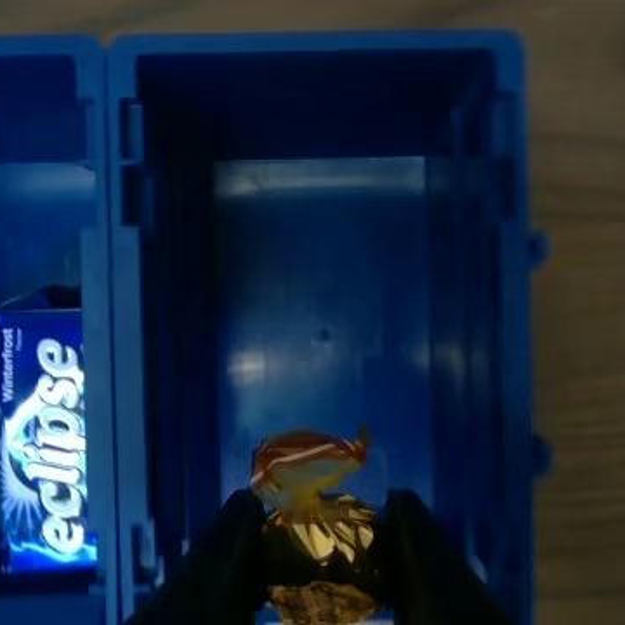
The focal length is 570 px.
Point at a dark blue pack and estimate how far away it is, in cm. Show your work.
Location: (39, 335)
Opposite edges: (34, 311), (52, 569)
Size in the image = sqrt((52 - 34)^2 + (569 - 311)^2) = 259 px
Actual size: about 7.4 cm
Distance = focal length * actual size / size in the image = 570 * 7.4 / 259 = 16.3 cm
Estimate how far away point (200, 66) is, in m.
0.140
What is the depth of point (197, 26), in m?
0.214
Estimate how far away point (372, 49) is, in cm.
13.6
